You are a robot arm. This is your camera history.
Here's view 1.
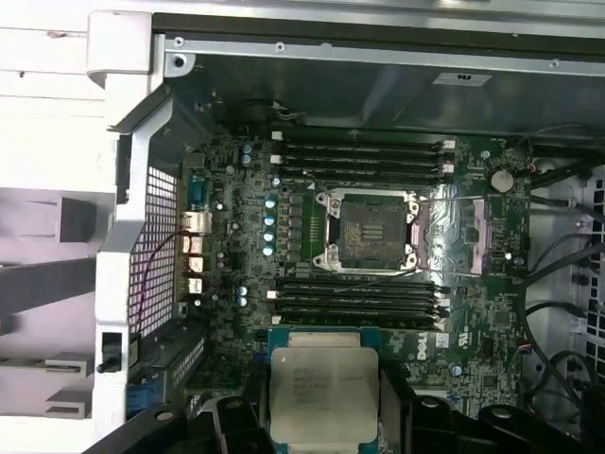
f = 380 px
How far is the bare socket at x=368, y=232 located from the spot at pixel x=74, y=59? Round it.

~32 cm

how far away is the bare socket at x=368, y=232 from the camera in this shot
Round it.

Approximately 33 cm.

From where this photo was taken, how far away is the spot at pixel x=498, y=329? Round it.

Roughly 34 cm.

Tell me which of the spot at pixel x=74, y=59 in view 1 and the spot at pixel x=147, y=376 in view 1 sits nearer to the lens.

Going with the spot at pixel x=147, y=376 in view 1.

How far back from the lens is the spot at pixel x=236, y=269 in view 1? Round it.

Close to 33 cm.

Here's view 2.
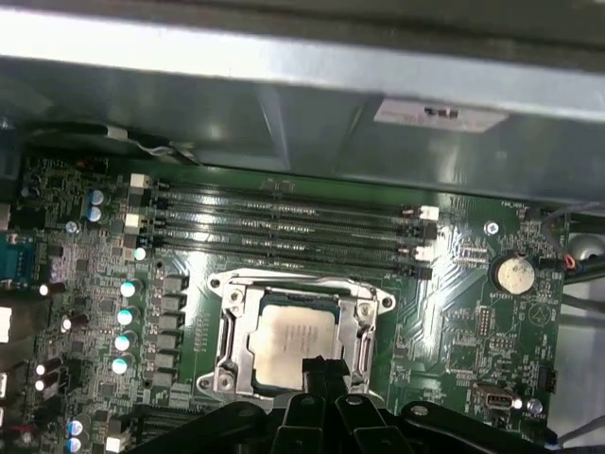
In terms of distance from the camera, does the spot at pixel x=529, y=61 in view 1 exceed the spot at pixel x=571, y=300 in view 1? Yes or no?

No

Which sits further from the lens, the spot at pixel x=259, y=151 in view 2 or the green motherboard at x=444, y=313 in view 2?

Probably the green motherboard at x=444, y=313 in view 2.

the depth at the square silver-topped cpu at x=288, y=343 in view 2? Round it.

Close to 20 cm.

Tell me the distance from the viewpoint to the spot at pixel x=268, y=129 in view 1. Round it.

I'd estimate 34 cm.

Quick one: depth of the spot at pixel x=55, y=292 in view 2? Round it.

It's about 20 cm away.

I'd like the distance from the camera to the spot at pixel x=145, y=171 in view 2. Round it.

Close to 21 cm.

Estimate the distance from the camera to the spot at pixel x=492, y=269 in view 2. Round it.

About 20 cm.

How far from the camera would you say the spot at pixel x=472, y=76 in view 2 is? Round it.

6 cm.

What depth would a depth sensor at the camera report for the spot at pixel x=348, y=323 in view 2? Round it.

Around 20 cm.

